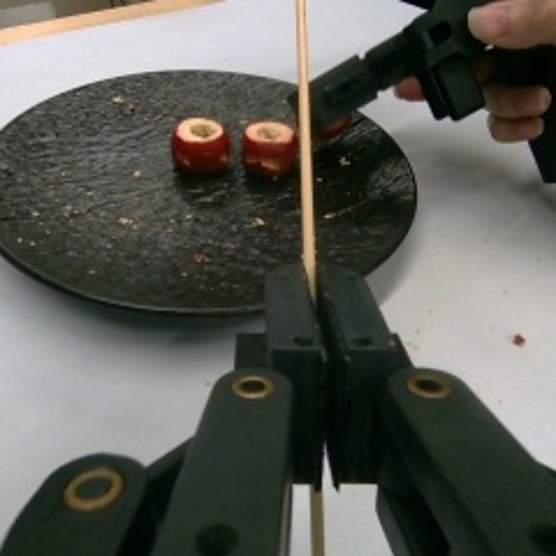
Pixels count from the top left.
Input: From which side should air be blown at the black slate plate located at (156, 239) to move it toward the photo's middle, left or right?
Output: left
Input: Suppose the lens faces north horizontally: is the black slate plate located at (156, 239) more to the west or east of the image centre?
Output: west
